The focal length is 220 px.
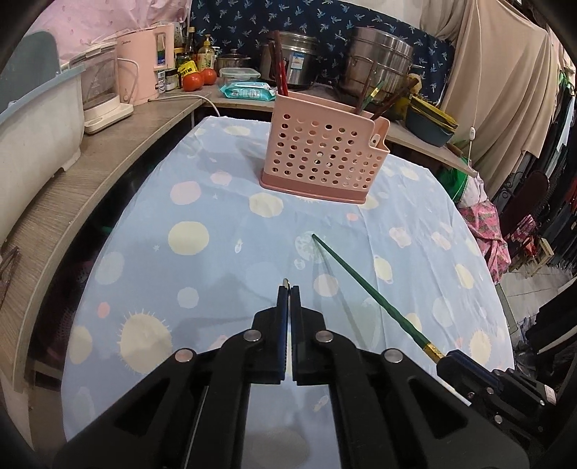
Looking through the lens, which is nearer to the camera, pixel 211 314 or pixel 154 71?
pixel 211 314

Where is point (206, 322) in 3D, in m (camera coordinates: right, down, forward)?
(-0.081, 0.088, 0.196)

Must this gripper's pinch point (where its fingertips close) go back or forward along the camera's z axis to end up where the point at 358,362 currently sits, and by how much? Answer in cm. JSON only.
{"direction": "back", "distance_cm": 6.8}

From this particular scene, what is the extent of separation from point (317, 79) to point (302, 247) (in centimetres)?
114.9

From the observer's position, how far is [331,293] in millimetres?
246

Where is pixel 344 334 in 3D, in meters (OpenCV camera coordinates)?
(0.060, 0.108, 0.215)

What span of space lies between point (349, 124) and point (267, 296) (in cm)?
23.9

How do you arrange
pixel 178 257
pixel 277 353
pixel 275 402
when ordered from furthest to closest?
1. pixel 178 257
2. pixel 275 402
3. pixel 277 353

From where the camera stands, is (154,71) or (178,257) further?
(154,71)

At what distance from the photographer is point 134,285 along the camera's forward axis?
7.83 inches

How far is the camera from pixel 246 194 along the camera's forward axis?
0.320m

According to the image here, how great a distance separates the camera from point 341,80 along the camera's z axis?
756mm

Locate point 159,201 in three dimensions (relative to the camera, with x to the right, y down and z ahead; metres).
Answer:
(-0.188, -0.047, 0.281)

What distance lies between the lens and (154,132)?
0.341 meters

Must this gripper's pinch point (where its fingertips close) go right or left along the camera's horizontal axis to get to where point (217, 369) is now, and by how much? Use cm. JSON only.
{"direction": "left", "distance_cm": 2.2}

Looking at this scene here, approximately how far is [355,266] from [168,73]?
90.9 cm

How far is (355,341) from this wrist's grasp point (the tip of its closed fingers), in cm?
13.5

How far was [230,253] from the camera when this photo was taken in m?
0.254

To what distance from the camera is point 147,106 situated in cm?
44.3

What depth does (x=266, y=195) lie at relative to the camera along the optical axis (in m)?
0.327

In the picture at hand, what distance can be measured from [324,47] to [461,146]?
1.013 metres

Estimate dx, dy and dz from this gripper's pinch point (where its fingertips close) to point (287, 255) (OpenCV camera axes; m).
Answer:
(-0.001, -0.008, 0.137)

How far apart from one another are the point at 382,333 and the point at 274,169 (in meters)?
0.270

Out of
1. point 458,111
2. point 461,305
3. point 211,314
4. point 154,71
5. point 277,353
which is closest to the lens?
point 277,353

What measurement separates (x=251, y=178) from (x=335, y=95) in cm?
84.0

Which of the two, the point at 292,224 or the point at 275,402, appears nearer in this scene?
the point at 275,402

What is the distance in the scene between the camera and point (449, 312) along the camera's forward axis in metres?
0.250
